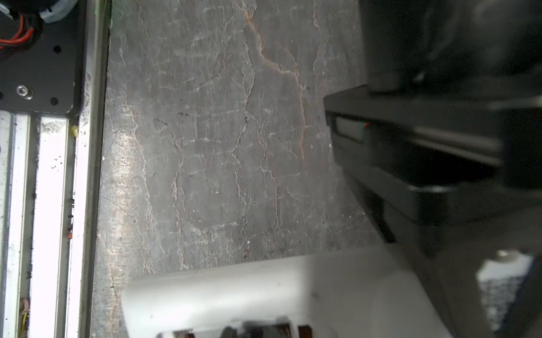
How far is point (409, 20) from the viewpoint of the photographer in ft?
0.215

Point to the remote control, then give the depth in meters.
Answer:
(258, 292), 0.094 meters

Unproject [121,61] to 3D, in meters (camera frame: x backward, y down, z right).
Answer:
(-0.229, -0.089, -0.133)

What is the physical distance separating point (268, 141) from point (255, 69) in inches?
2.55

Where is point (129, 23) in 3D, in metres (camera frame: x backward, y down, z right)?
(-0.233, -0.121, -0.127)

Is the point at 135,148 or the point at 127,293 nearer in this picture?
the point at 127,293

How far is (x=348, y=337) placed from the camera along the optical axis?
0.098 meters

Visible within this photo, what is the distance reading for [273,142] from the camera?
0.828 ft

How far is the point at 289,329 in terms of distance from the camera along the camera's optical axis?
0.322ft

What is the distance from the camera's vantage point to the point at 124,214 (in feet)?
0.717

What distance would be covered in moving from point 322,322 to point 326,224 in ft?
0.543

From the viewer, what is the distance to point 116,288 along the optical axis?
21.2cm

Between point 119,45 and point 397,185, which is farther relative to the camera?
point 119,45

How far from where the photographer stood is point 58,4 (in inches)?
8.07

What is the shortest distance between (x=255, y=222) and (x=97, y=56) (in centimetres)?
19.6

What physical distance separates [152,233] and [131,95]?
0.383 feet

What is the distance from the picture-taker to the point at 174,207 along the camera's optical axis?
0.228 metres
